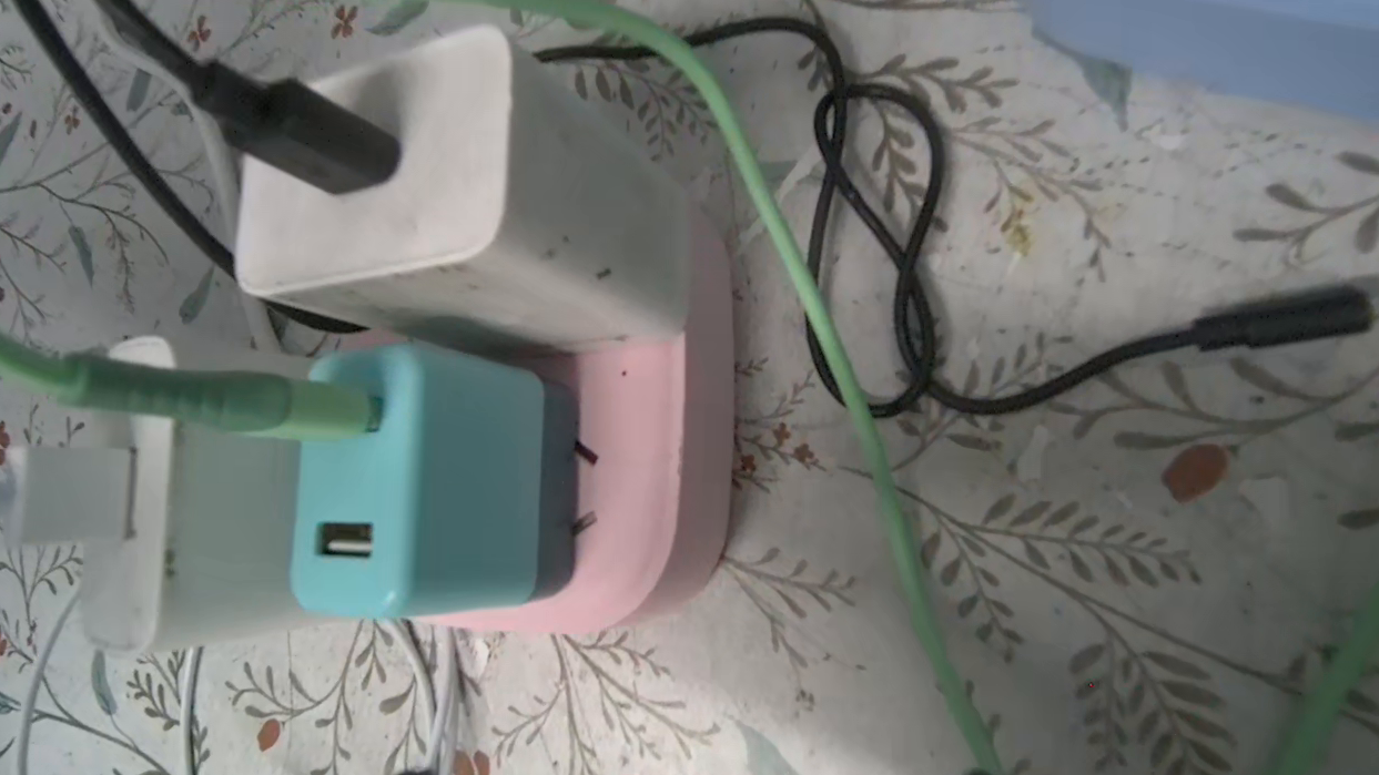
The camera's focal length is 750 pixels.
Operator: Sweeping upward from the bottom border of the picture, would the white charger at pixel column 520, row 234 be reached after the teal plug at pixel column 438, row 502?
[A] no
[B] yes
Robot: [B]
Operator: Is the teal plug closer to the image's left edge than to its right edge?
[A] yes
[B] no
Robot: [A]
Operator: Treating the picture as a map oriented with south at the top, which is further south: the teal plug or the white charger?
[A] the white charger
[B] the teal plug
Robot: [A]
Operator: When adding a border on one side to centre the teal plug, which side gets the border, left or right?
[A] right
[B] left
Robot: [B]
